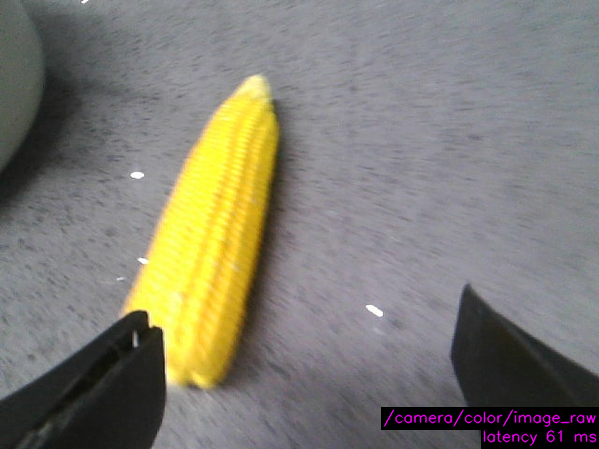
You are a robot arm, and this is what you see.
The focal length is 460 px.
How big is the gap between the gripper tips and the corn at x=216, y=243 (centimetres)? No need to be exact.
10cm.
